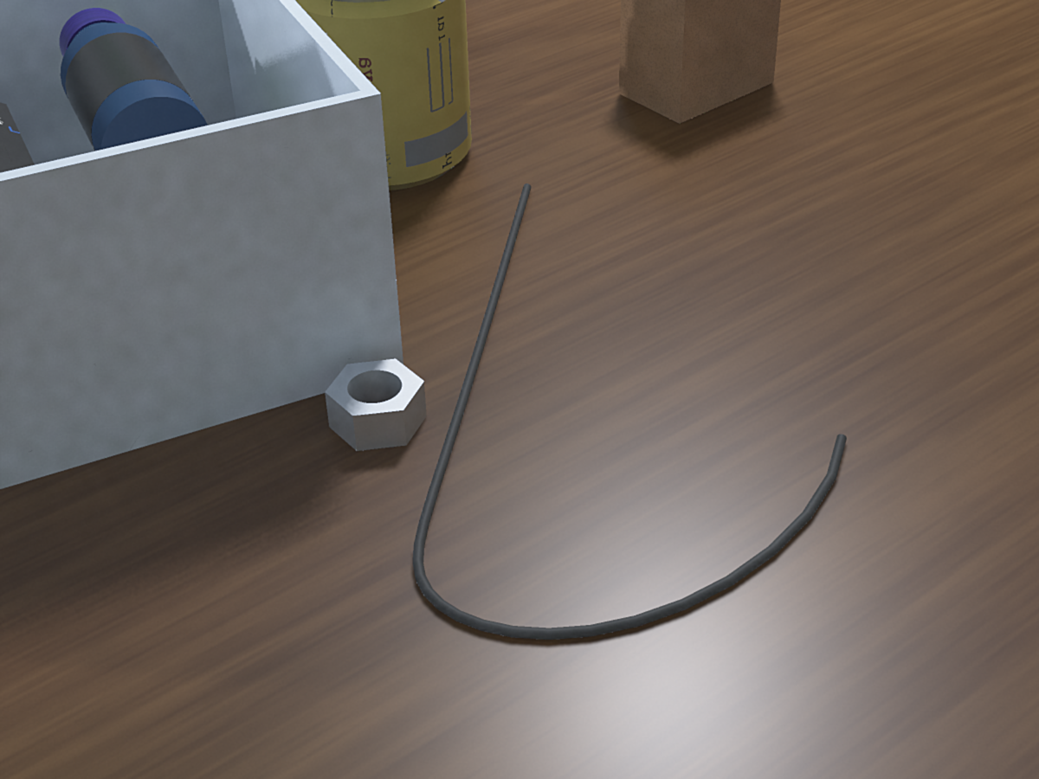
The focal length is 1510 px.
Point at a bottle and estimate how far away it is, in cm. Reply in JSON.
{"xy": [121, 82], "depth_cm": 57.1}
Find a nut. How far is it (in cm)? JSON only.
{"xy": [376, 404], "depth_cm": 55.4}
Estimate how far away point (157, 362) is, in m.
0.547
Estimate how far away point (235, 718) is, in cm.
46.0
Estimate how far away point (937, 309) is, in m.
0.625
